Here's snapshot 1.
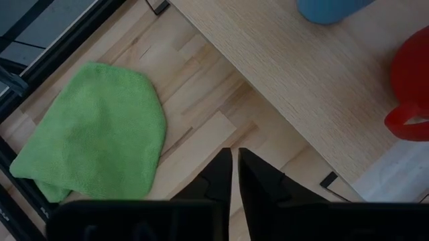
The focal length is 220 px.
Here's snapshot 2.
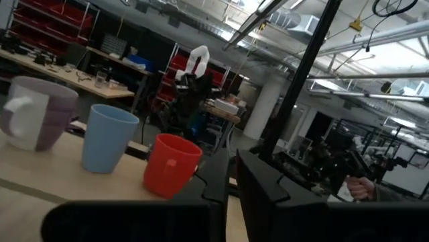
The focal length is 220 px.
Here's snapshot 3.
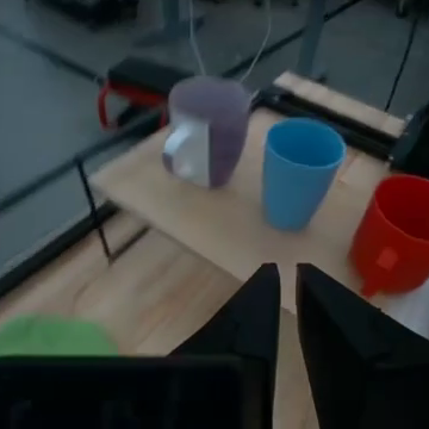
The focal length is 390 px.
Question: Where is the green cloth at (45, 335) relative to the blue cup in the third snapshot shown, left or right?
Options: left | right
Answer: left

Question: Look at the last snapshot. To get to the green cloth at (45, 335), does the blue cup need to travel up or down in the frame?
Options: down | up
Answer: down

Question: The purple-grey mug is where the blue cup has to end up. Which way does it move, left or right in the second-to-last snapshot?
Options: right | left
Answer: left

